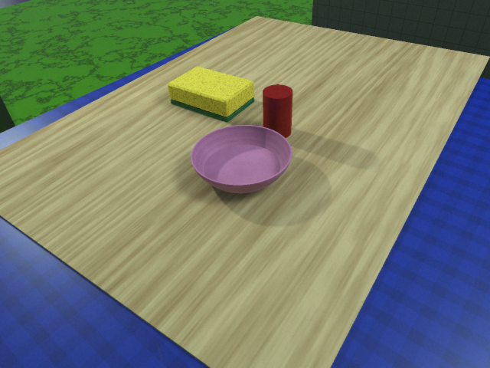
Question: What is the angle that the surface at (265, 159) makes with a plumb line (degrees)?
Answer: about 90°

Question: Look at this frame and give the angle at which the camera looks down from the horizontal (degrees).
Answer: about 41°

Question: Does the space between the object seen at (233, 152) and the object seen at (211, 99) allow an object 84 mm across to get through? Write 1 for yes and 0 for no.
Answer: 0

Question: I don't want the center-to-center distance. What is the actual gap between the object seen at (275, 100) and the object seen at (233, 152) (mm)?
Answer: about 13 mm

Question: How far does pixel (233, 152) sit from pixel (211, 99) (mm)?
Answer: about 80 mm

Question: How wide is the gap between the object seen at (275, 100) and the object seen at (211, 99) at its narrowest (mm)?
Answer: about 42 mm

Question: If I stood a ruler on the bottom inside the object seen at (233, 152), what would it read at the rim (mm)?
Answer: about 17 mm

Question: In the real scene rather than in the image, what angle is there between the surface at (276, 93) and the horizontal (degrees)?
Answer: about 0°

